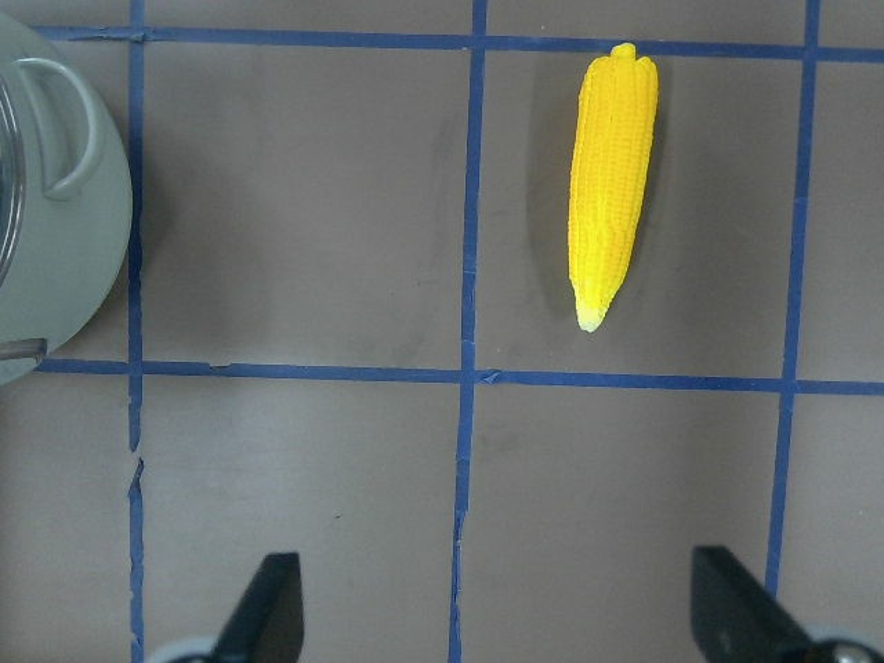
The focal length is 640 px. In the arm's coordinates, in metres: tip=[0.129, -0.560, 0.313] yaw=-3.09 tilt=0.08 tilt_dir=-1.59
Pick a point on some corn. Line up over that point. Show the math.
Corn: at (618, 93)
Where the gripper would land: (463, 404)
Error right in the image ~ 0.100 m
Error up in the image ~ 0.204 m
Image right, in the arm's axes = (cos(yaw), sin(yaw)) = (cos(-3.09), sin(-3.09)) = (-0.999, -0.052)
Image up, in the arm's axes = (-sin(yaw), cos(yaw)) = (0.052, -0.999)
Move = error right * image right + error up * image up = 0.100 * (-0.999, -0.052) + 0.204 * (0.052, -0.999) = (-0.089, -0.209) m
Target = tip + move = (0.129, -0.560) + (-0.089, -0.209) = (0.040, -0.769) m
Distance to move = sqrt((-0.089)**2 + (-0.209)**2) = 0.227 m
Already lined up (within 0.02 m)? 0.227 >= 0.02, so no
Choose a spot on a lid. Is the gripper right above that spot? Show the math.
Lid: at (10, 137)
Where the gripper would land: (463, 404)
Error right in the image ~ -0.228 m
Error up in the image ~ 0.158 m
Image right, in the arm's axes = (cos(yaw), sin(yaw)) = (cos(-3.09), sin(-3.09)) = (-0.999, -0.052)
Image up, in the arm's axes = (-sin(yaw), cos(yaw)) = (0.052, -0.999)
Move = error right * image right + error up * image up = -0.228 * (-0.999, -0.052) + 0.158 * (0.052, -0.999) = (0.236, -0.146) m
Target = tip + move = (0.129, -0.560) + (0.236, -0.146) = (0.365, -0.706) m
Distance to move = sqrt(0.236**2 + (-0.146)**2) = 0.278 m
Lined up (within 0.02 m)? 0.278 >= 0.02, so no
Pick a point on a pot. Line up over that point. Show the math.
Pot: at (65, 185)
Where the gripper would land: (463, 404)
Error right in the image ~ -0.211 m
Error up in the image ~ 0.137 m
Image right, in the arm's axes = (cos(yaw), sin(yaw)) = (cos(-3.09), sin(-3.09)) = (-0.999, -0.052)
Image up, in the arm's axes = (-sin(yaw), cos(yaw)) = (0.052, -0.999)
Move = error right * image right + error up * image up = -0.211 * (-0.999, -0.052) + 0.137 * (0.052, -0.999) = (0.218, -0.126) m
Target = tip + move = (0.129, -0.560) + (0.218, -0.126) = (0.347, -0.686) m
Distance to move = sqrt(0.218**2 + (-0.126)**2) = 0.252 m
Already lined up (within 0.02 m)? 0.252 >= 0.02, so no
